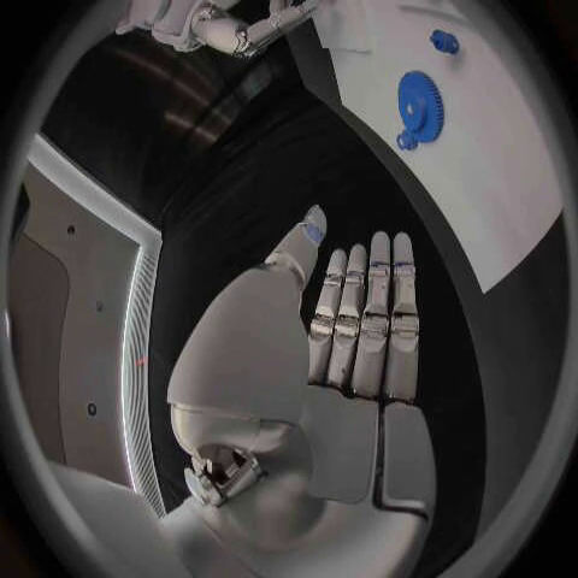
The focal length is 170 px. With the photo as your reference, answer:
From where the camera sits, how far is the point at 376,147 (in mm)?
215

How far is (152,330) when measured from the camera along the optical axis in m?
1.071

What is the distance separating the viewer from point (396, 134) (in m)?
0.147

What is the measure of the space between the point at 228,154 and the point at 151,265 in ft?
3.764

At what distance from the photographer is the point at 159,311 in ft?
3.588

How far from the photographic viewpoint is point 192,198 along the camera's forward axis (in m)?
1.428

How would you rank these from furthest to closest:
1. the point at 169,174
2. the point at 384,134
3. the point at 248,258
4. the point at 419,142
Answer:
1. the point at 169,174
2. the point at 248,258
3. the point at 384,134
4. the point at 419,142

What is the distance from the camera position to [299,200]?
0.811 meters

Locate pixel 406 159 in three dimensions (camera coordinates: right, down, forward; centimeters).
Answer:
(15.0, -13.8, 15.7)

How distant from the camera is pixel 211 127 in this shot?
995 millimetres

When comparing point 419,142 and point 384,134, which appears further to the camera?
point 384,134

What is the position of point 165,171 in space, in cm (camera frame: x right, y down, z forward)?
(-119.0, -89.6, 111.3)

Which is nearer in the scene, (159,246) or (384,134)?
(384,134)

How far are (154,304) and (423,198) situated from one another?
5.657ft

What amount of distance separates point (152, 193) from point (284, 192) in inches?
58.04

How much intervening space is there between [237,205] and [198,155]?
71.2 centimetres

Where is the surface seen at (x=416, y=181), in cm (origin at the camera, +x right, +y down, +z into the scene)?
(16.0, -11.3, 15.7)

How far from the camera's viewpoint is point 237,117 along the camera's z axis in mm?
1010

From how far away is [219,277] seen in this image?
88.9 cm

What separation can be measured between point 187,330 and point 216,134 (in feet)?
4.173

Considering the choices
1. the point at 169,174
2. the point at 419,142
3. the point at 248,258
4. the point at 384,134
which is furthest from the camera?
the point at 169,174

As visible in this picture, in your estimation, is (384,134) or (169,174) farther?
(169,174)

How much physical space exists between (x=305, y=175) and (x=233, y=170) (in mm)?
742
